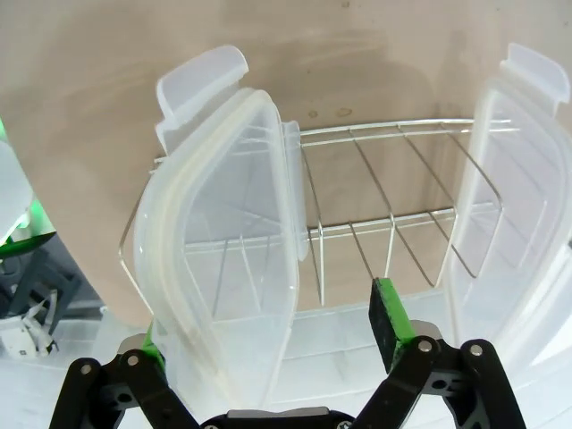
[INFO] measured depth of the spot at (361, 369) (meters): 1.247
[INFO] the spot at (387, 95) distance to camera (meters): 0.215
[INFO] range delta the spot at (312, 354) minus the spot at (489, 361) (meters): 1.264
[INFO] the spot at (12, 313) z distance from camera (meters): 1.148
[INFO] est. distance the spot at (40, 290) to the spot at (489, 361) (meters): 1.906
